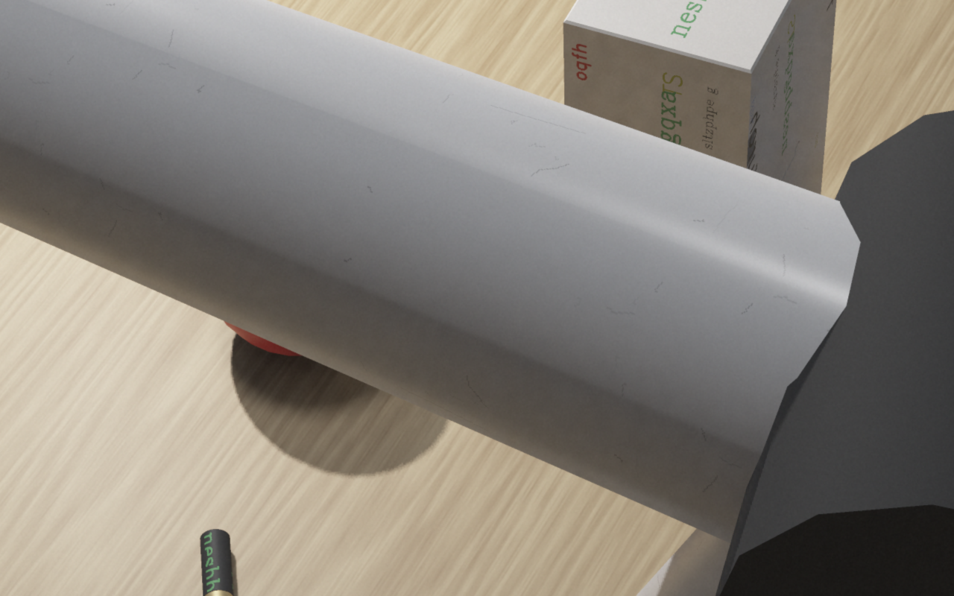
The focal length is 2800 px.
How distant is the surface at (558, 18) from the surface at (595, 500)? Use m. 0.253 m
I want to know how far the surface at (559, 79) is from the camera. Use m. 1.132 m
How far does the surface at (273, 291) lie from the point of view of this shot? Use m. 0.541 m
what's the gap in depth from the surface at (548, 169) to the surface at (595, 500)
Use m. 0.475 m
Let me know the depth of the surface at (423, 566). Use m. 0.969 m
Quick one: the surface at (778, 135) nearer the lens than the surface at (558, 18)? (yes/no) yes
